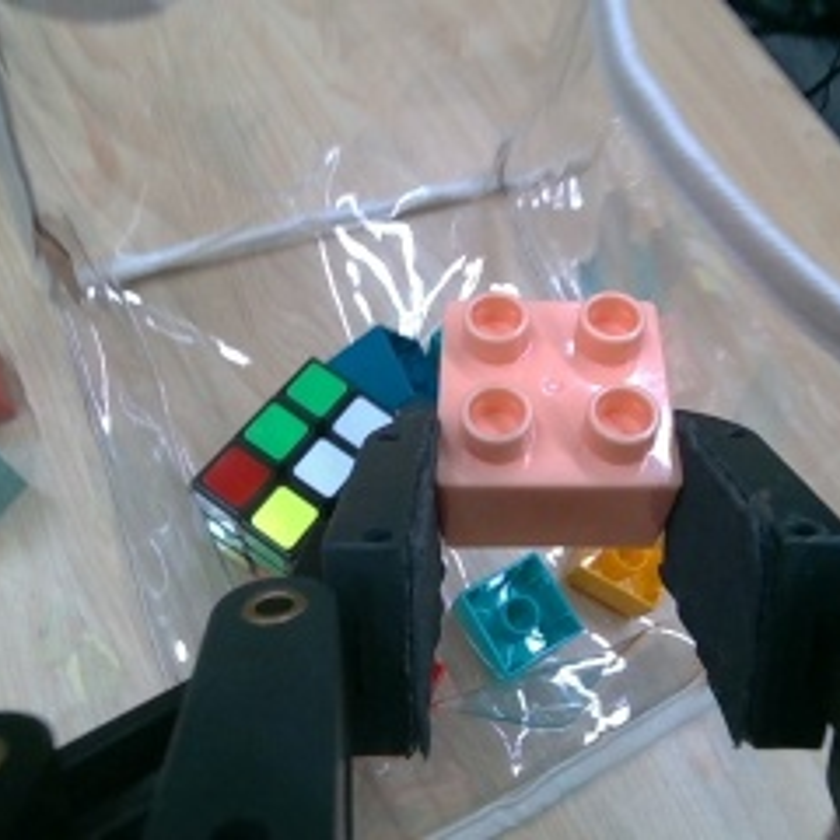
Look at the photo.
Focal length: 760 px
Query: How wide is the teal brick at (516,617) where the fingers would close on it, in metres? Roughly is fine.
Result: 0.03 metres
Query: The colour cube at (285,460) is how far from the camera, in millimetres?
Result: Around 225 millimetres.
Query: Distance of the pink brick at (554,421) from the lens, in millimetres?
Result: Estimated at 92 millimetres.
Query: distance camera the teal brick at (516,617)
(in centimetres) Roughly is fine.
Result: 26 centimetres.
